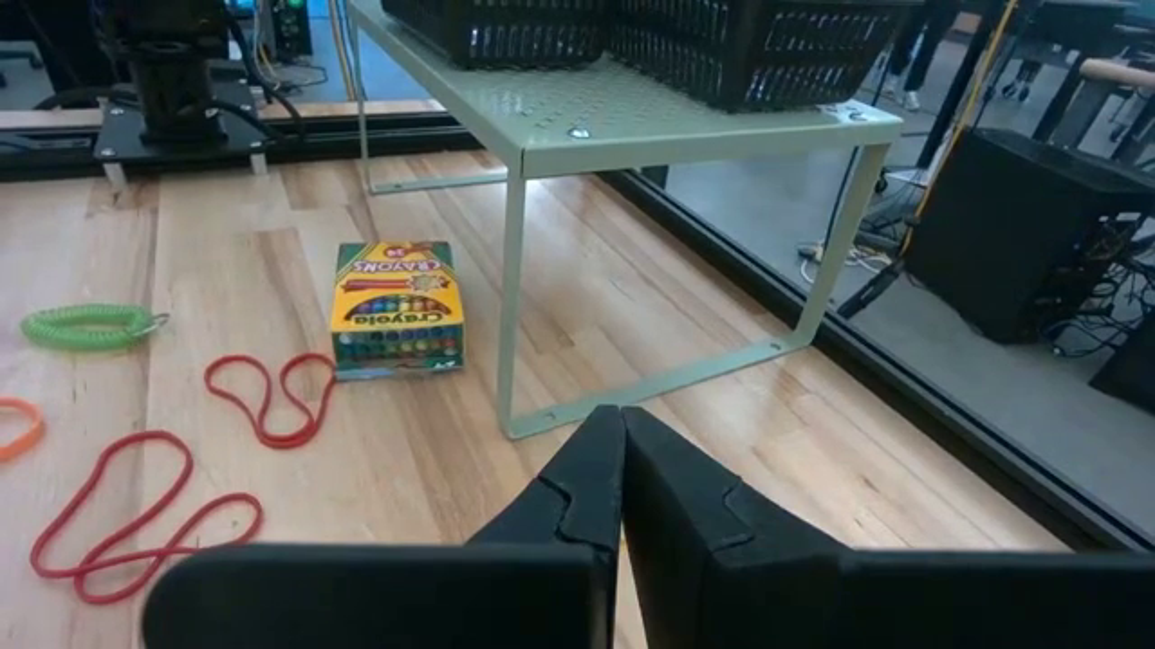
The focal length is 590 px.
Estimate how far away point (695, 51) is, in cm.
28.9
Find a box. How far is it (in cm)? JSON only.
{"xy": [399, 318], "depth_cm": 33.3}
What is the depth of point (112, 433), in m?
0.278
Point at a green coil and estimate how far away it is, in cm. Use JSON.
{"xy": [85, 327], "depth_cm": 33.3}
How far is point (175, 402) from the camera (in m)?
0.298
